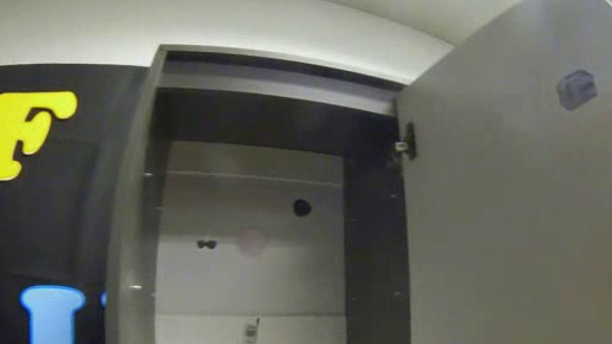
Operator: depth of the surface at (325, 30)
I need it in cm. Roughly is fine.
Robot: Roughly 162 cm.
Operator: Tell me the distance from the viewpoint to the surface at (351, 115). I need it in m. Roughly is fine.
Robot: The camera is 0.59 m from the surface at (351, 115).
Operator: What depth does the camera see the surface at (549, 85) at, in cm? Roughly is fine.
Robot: 31 cm or so.
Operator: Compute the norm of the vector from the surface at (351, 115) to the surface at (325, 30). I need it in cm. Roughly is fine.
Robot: Straight line: 121 cm.
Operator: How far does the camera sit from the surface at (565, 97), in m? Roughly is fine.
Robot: 0.29 m, roughly.
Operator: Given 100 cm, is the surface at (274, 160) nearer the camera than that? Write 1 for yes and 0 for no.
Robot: 1
